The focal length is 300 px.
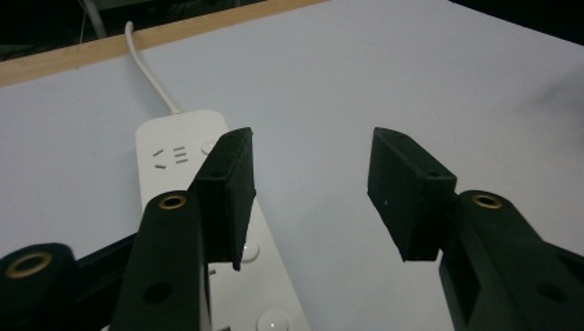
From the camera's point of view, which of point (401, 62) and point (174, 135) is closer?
point (174, 135)

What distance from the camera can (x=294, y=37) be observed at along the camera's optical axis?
16.64 inches

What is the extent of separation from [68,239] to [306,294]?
0.158m

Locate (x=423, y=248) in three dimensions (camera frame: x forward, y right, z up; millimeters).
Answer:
(86, 38, -24)

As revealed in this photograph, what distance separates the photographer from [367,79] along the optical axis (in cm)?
35.7

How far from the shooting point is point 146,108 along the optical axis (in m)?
0.290

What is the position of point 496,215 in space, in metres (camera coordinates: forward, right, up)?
(0.069, 0.048, -0.012)

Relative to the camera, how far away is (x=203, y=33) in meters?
0.415

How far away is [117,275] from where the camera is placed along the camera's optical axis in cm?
7.1

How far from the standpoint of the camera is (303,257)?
199 millimetres

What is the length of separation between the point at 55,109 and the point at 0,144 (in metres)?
0.052

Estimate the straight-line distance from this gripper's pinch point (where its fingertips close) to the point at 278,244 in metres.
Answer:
0.107

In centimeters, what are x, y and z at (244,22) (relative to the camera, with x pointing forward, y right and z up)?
(44.6, -7.1, 21.4)

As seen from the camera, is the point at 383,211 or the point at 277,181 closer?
the point at 383,211

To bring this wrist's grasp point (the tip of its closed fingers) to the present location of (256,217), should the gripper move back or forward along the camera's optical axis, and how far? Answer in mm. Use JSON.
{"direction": "forward", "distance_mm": 71}

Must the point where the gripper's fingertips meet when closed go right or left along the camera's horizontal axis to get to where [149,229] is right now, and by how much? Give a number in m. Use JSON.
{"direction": "left", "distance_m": 0.042}

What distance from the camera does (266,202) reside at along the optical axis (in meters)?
0.227

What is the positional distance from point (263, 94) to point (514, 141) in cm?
25.8

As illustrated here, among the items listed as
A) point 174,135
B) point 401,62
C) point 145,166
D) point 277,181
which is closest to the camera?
point 145,166

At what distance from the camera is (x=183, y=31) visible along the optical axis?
0.427 metres

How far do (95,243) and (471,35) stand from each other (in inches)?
21.93

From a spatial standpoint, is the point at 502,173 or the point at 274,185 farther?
the point at 502,173

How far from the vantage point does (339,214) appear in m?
0.223

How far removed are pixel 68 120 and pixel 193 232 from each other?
0.278 metres

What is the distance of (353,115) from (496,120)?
0.156 metres

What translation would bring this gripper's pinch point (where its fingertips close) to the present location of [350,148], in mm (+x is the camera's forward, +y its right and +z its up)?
(161, 43, 18)

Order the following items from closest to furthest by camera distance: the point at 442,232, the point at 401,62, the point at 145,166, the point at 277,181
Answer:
the point at 442,232 < the point at 145,166 < the point at 277,181 < the point at 401,62
